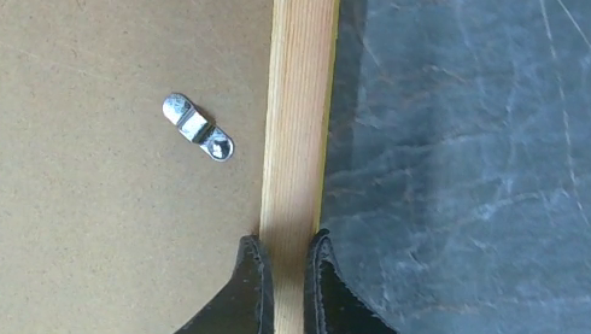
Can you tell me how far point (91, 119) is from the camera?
157mm

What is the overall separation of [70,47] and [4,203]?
0.056m

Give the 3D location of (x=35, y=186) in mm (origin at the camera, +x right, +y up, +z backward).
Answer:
(-82, -6, -164)

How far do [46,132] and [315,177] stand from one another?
86 millimetres

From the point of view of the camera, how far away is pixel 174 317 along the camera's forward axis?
170 mm

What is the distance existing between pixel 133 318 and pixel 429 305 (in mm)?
97

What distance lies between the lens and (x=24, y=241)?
16.9cm

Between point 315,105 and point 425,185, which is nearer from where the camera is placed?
point 315,105

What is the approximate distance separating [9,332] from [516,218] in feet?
0.561

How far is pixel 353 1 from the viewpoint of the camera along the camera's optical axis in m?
0.143

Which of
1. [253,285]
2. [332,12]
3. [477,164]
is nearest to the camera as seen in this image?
[253,285]

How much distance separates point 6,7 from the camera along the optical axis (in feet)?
0.499

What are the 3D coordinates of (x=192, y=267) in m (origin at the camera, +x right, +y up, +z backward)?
(-0.033, -0.032, -0.165)

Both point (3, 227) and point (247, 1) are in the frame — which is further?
point (3, 227)

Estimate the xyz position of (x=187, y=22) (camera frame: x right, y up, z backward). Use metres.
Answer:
(-0.030, 0.041, -0.149)

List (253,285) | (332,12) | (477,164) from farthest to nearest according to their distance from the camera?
(477,164)
(332,12)
(253,285)

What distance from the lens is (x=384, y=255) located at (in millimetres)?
159

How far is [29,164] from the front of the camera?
162 mm

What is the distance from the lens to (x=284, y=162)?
0.132m

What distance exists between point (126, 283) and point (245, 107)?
0.231ft

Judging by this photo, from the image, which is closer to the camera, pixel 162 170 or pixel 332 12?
pixel 332 12

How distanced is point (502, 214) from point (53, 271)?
0.143 meters

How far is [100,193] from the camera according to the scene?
0.533 feet
